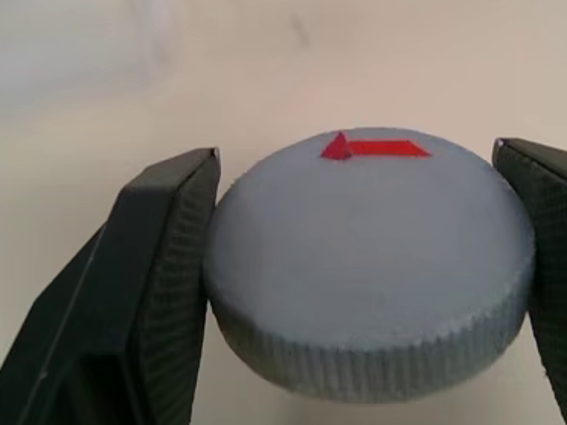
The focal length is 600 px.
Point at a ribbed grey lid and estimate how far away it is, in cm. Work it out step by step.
Pixel: (369, 276)
Opposite edges: (205, 265), (532, 265)
Size in the image = 532 − 205 = 327 px
Physical size ≈ 4.4 cm
Distance = focal length × physical size / size in the image = 600 × 4.4 / 327 = 8.1 cm
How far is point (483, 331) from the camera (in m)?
0.071
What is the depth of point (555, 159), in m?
0.085
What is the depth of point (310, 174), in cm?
9.4
